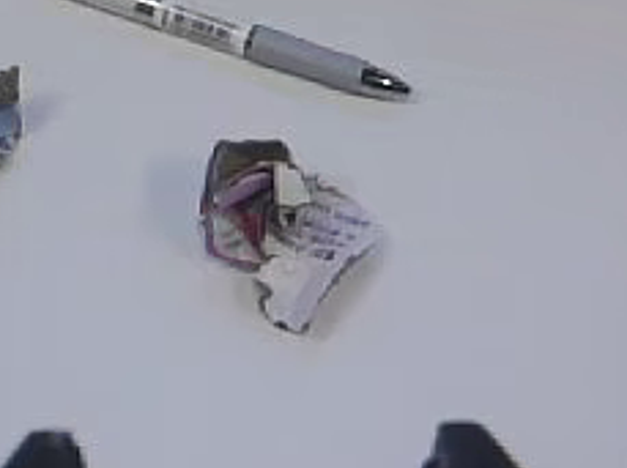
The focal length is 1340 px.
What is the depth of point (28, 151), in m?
0.424
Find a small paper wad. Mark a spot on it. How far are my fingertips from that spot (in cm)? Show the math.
Where the fingertips would meet: at (244, 464), depth: about 12.1 cm
Small paper wad: at (280, 223), depth: about 38.8 cm
Ahead = object depth - fingertip depth = 38.8 - 12.1 = 26.7 cm
Right of the fingertips: about 0.8 cm
Down from the fingertips: about -1.4 cm
Straight-line distance = sqrt(ahead^2 + right^2 + down^2) = sqrt(26.7^2 + 0.8^2 + (-1.4)^2) = 26.7 cm
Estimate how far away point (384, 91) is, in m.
0.432
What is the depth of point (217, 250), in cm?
39.0
